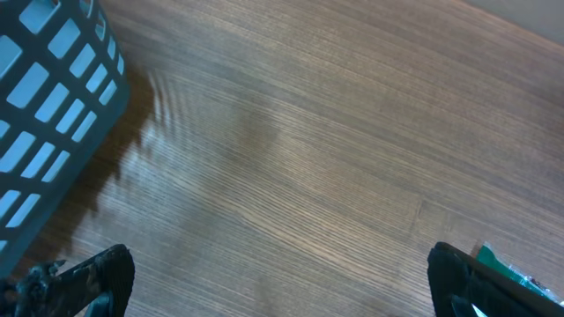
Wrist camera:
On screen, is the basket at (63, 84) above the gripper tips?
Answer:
yes
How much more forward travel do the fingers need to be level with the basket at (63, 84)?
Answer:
117mm
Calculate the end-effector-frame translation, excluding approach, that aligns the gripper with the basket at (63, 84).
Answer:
143mm left, 35mm up
